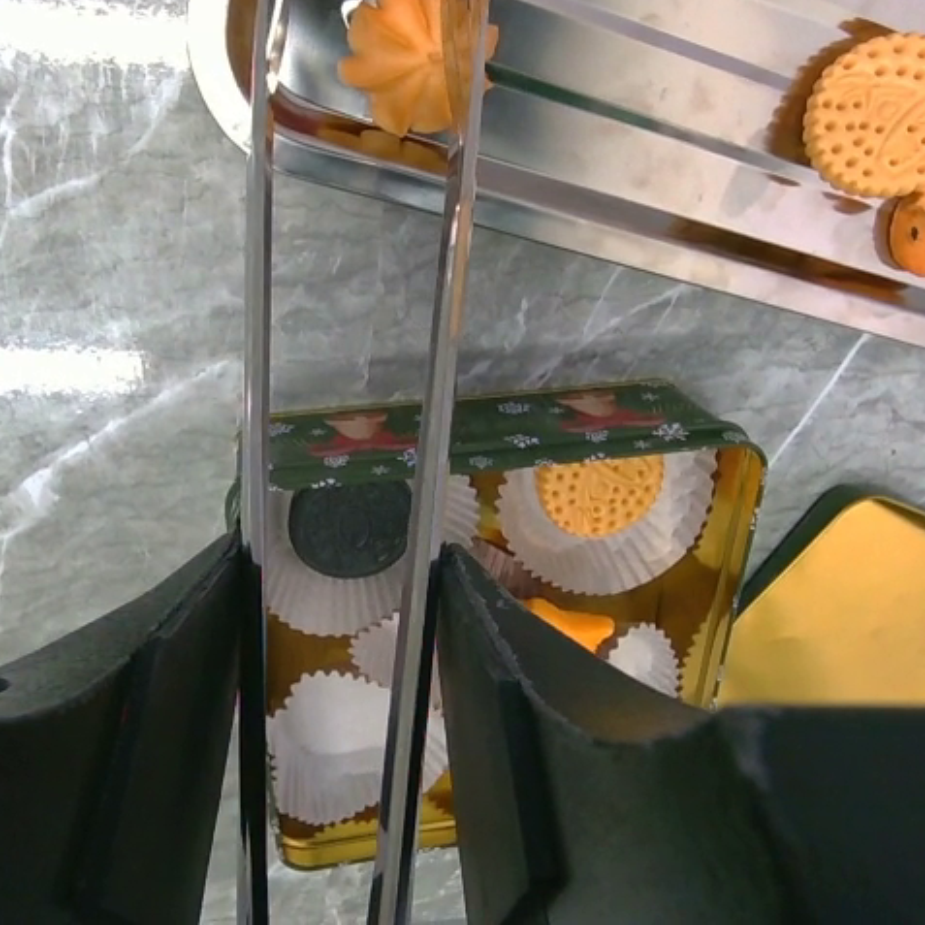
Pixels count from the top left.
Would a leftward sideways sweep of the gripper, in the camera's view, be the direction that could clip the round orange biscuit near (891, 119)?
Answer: no
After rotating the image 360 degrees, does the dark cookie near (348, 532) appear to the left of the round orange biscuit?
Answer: yes
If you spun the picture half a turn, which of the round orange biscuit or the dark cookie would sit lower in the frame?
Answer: the round orange biscuit
